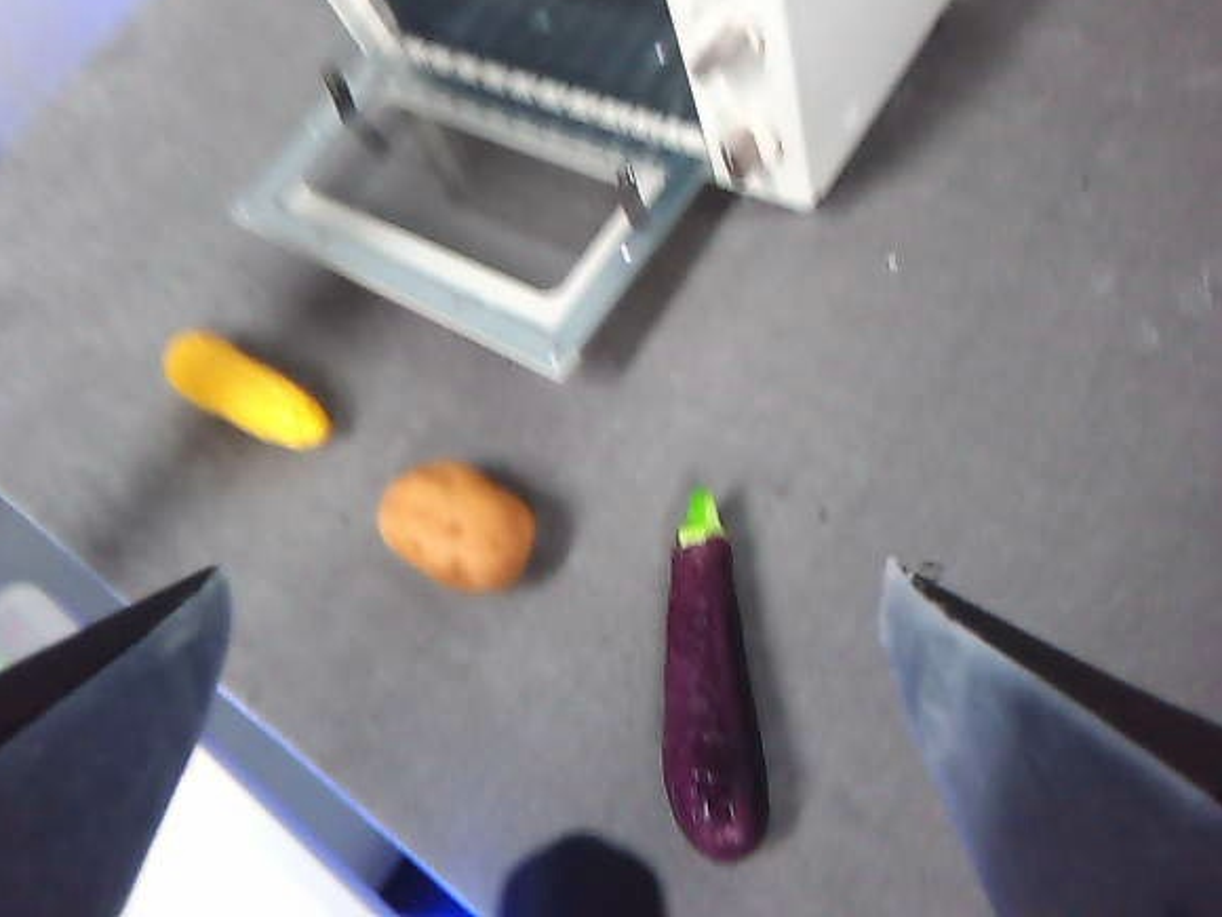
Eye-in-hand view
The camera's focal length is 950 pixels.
Any idea how wide the eggplant seen at x=711, y=688 is (m)? Number only. 0.042
What size is the eggplant seen at x=711, y=688 along its longest edge (m)? Number only. 0.153
